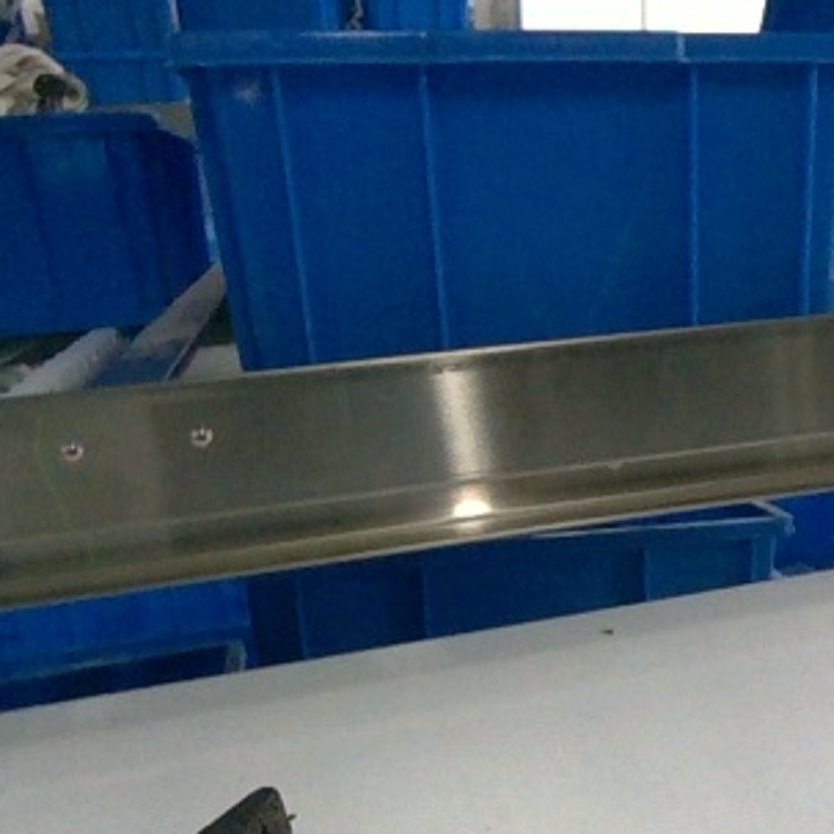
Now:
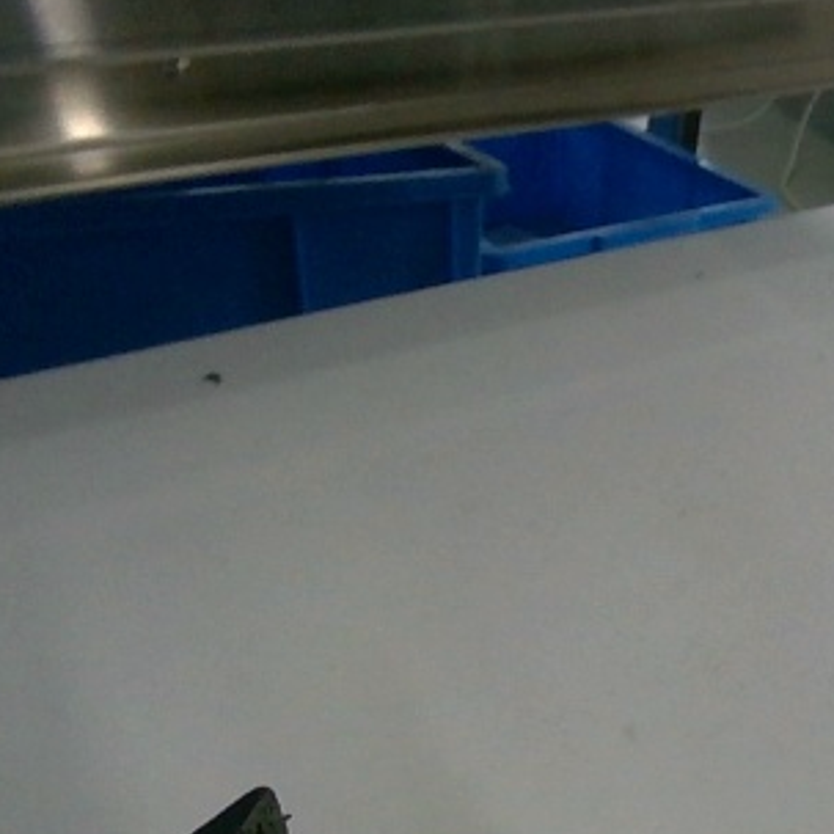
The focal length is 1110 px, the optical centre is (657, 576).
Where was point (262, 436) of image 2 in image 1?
[635, 661]
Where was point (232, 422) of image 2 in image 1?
[619, 653]
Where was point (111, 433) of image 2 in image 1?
[554, 656]
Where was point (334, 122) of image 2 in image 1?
[691, 492]
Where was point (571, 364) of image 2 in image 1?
[819, 630]
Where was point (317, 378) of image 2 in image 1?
[667, 632]
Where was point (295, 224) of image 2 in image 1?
[647, 552]
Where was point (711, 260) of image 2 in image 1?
out of view
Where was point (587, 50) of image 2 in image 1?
[832, 452]
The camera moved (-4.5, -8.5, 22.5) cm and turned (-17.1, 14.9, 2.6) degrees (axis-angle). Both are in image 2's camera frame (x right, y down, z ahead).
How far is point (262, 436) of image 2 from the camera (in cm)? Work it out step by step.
In image 1: (635, 661)
Lens distortion: small
Without the rotation = (635, 661) rotated by (17.1, -14.9, -2.6) degrees = (328, 328)
Disparity in y = 328 − 436 = -108 px
Pixels from centre = 328 − 576 = -248 px
Depth = (focal length × move down − pixels from centre × move ahead) ÷ disparity = (1110 × (-8.5) − (-248) × 22.5) ÷ (-108) = (-9435 − (-5580)) ÷ (-108) = -3855 ÷ (-108) = 35.7 cm
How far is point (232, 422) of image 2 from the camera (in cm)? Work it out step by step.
In image 1: (619, 653)
Lens distortion: small
Without the rotation = (619, 653) rotated by (17.1, -14.9, -2.6) degrees = (310, 320)
Disparity in y = 320 − 422 = -102 px
Pixels from centre = 320 − 576 = -256 px
Depth = (focal length × move down − pixels from centre × move ahead) ÷ disparity = (1110 × (-8.5) − (-256) × 22.5) ÷ (-102) = (-9435 − (-5760)) ÷ (-102) = -3675 ÷ (-102) = 36.0 cm
